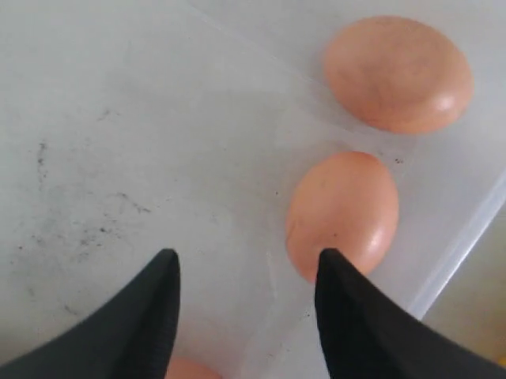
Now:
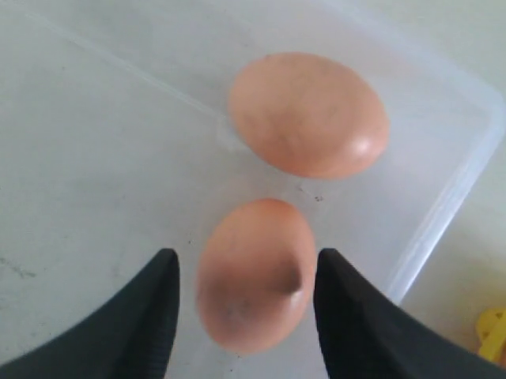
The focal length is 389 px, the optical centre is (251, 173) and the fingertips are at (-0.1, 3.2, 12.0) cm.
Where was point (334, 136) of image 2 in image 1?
[421, 89]
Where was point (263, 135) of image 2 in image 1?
[355, 86]
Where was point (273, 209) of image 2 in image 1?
[358, 161]
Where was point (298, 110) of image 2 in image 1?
[389, 62]
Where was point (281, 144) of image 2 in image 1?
[370, 95]
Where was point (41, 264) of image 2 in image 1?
[154, 202]
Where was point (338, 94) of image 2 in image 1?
[427, 50]
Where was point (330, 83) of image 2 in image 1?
[420, 40]
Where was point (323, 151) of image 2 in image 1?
[410, 102]
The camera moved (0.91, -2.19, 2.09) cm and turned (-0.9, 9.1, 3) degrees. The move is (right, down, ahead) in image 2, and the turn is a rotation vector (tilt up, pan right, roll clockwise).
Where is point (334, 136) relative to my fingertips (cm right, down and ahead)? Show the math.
Same point in image 1: (421, 89)
Lens distortion: small
Corrected for the turn = (421, 89) rotated by (0.9, -9.1, -3) degrees = (348, 80)
Shift in y = 80 - 136 = -56 px
Pixels from centre = 80 - 173 = -93 px
Depth = (focal length * move down - pixels from centre * move ahead) / shift = (389 * (-2.19) - (-93) * 2.09) / (-56) = (-851.91 - (-194.37)) / (-56) = -657.54 / (-56) = 11.7 cm
Right of the camera = (x - centre x) * depth / focal length = (334 - 251) * 11.7 / 389 = 2.5 cm
Down from the camera = (y - centre y) * depth / focal length = (136 - 173) * 11.7 / 389 = -1.1 cm
From the fingertips = (right, down, depth) - fingertips = (2.5, -1.1, 11.7) - (-0.1, 3.2, 12.0) = (2.6, -4.3, -0.3) cm
Would closing now pinch that exact spot? no
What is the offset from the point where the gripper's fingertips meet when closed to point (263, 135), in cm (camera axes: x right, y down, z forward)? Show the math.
Same point in image 1: (355, 86)
Lens distortion: small
Corrected for the turn = (355, 86) rotated by (0.9, -9.1, -3) degrees = (287, 78)
Shift in y = 78 - 135 = -57 px
Pixels from centre = 78 - 173 = -95 px
Depth = (focal length * move down - pixels from centre * move ahead) / shift = (389 * (-2.19) - (-95) * 2.09) / (-57) = (-851.91 - (-198.55)) / (-57) = -653.36 / (-57) = 11.5 cm
Right of the camera = (x - centre x) * depth / focal length = (263 - 251) * 11.5 / 389 = 0.4 cm
Down from the camera = (y - centre y) * depth / focal length = (135 - 173) * 11.5 / 389 = -1.1 cm
From the fingertips = (right, down, depth) - fingertips = (0.4, -1.1, 11.5) - (-0.1, 3.2, 12.0) = (0.5, -4.3, -0.5) cm
Would closing now pinch that exact spot? no
